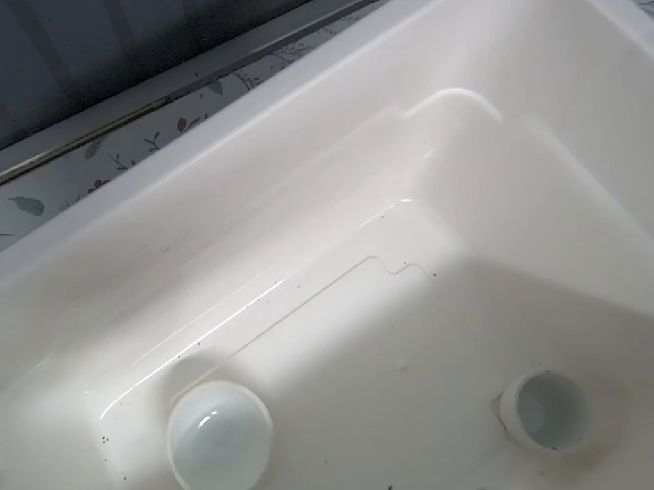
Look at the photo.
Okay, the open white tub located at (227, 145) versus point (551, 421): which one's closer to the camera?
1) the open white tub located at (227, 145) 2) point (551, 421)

1

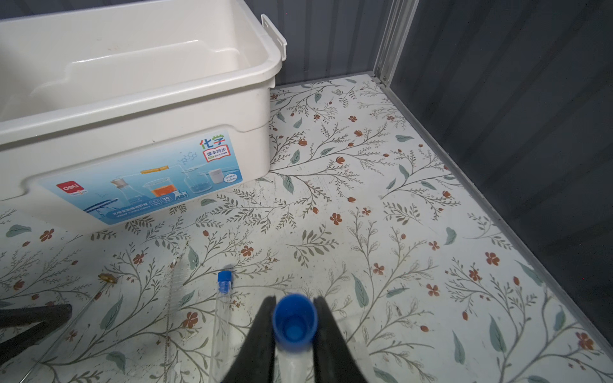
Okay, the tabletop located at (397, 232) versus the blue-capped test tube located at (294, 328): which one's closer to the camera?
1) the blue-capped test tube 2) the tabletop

1

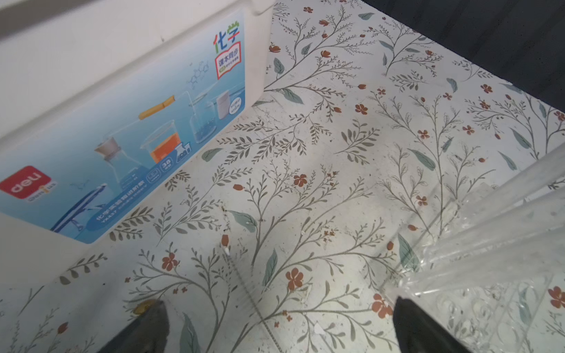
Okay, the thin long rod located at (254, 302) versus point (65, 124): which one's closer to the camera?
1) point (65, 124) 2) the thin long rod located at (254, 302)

1

